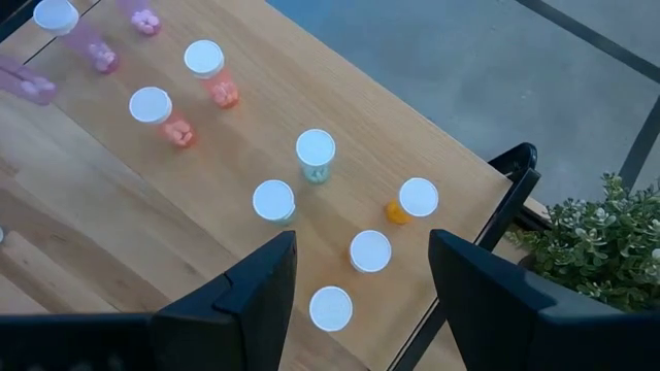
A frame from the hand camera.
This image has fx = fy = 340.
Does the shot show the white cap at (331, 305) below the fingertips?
yes
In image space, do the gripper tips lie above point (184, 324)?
yes
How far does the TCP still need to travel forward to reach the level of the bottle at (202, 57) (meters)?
0.155
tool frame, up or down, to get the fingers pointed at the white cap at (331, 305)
down
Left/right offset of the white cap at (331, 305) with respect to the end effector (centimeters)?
left 1.4
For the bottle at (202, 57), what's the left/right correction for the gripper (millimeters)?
left 105
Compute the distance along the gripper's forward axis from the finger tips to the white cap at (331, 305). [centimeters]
6.9
